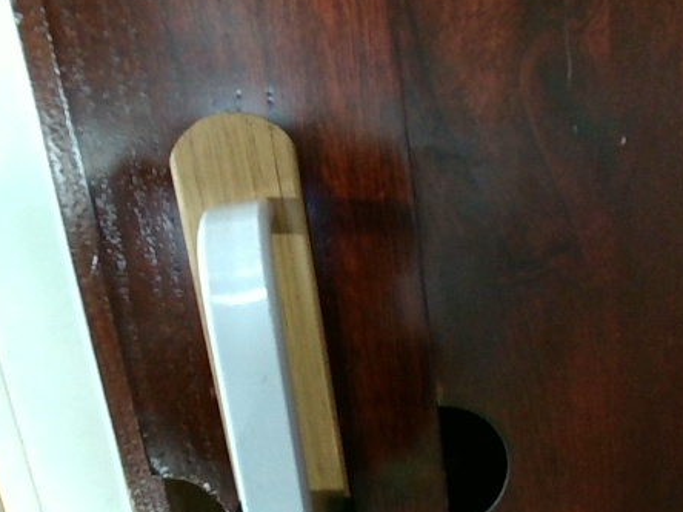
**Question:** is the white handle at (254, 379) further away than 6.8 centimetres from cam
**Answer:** yes

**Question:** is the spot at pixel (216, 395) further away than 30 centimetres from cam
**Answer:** no

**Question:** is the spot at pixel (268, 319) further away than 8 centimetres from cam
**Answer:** yes

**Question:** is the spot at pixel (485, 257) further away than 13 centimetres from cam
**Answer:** yes

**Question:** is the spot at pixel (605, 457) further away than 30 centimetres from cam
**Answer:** no

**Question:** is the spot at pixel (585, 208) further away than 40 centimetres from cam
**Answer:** no

